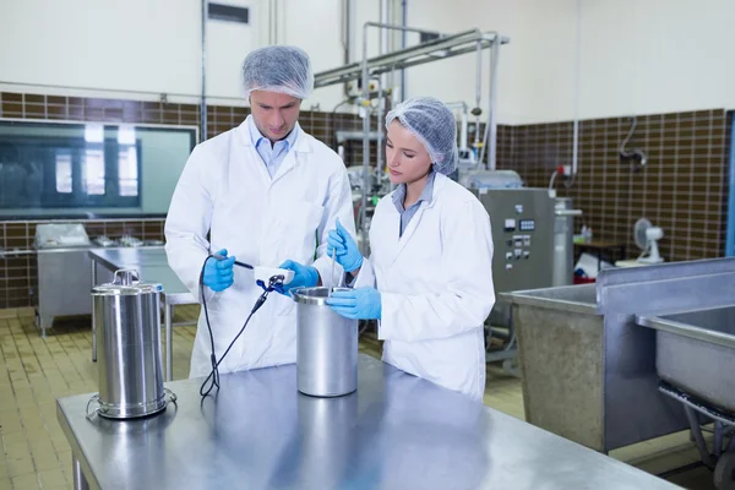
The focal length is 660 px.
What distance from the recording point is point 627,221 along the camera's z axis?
606cm

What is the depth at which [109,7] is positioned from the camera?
17.7ft

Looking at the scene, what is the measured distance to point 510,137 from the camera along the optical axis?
24.0 ft

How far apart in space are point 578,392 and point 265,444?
5.27 ft

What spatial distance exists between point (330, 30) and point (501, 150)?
2.36 meters

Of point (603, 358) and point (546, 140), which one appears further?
point (546, 140)

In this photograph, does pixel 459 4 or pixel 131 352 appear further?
pixel 459 4

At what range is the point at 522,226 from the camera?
4273 millimetres

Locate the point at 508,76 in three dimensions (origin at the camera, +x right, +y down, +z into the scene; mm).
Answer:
(1543, -1837, 7156)

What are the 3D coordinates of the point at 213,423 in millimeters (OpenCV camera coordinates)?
(-296, 343, 1263)

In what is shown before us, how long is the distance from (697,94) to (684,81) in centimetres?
18

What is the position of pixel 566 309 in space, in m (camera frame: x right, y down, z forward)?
(0.73, 0.24, 2.41)

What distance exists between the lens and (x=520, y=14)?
6.98m

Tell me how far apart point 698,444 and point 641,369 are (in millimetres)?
358

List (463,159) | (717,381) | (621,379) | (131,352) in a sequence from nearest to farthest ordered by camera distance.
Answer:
1. (131,352)
2. (717,381)
3. (621,379)
4. (463,159)

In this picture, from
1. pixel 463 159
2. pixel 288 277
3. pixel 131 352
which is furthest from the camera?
pixel 463 159

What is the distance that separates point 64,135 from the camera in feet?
17.6

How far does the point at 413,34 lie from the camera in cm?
657

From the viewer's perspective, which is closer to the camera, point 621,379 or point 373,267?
point 373,267

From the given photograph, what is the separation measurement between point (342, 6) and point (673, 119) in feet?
10.3

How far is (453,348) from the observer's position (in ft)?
5.23

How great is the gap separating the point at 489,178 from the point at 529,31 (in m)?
3.49

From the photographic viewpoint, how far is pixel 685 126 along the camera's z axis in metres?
5.51
